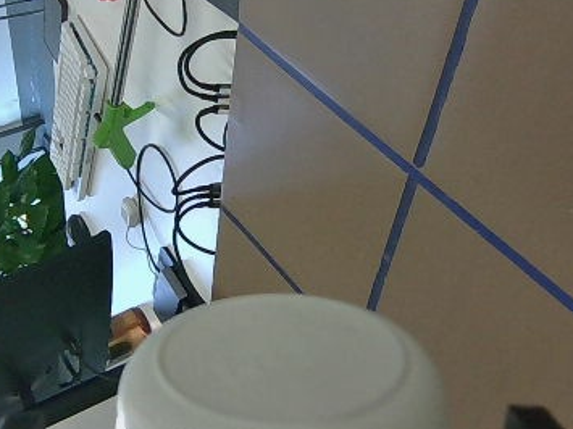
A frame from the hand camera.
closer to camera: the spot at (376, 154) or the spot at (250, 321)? The spot at (250, 321)
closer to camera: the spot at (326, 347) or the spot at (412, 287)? The spot at (326, 347)
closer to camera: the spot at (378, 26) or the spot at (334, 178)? The spot at (378, 26)
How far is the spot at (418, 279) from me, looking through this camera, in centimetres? 63.1 cm
